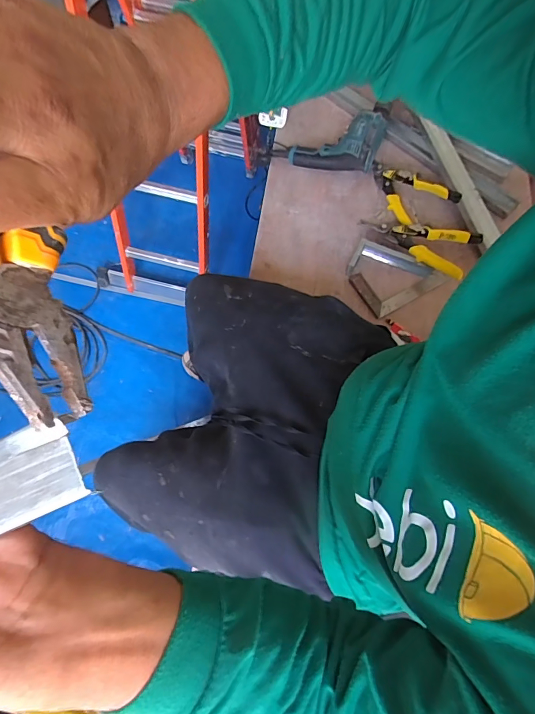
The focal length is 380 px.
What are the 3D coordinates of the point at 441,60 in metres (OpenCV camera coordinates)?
(0.119, -0.203, 0.263)

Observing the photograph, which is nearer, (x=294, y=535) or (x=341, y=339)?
(x=294, y=535)

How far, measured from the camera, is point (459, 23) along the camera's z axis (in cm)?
24.9

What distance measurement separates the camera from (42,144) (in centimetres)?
14.2

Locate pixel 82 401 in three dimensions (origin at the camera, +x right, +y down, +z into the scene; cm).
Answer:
(-7.7, 1.8, 15.9)

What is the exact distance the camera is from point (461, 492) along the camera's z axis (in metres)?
0.26

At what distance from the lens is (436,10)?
0.844 ft

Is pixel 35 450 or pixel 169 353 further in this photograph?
pixel 169 353

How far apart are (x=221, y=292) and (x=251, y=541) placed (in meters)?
0.39

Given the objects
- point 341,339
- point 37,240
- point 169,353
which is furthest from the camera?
point 169,353

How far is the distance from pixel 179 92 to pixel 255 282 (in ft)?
1.54

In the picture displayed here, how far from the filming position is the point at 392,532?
1.071 ft

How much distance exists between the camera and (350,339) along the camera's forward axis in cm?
58.6

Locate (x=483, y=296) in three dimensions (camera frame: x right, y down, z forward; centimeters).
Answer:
(16.6, -4.7, 29.6)

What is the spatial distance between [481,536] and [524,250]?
0.612 ft

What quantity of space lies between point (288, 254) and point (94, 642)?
0.72 metres

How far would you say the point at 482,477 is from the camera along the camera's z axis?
0.25 metres

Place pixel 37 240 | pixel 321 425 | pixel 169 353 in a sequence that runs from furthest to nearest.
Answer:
pixel 169 353 > pixel 321 425 > pixel 37 240

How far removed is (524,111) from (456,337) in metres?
0.16

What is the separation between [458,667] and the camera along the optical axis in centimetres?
21.6

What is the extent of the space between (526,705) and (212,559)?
406 millimetres

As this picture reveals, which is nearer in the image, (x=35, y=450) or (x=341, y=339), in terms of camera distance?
(x=35, y=450)

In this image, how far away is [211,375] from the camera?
0.69 meters
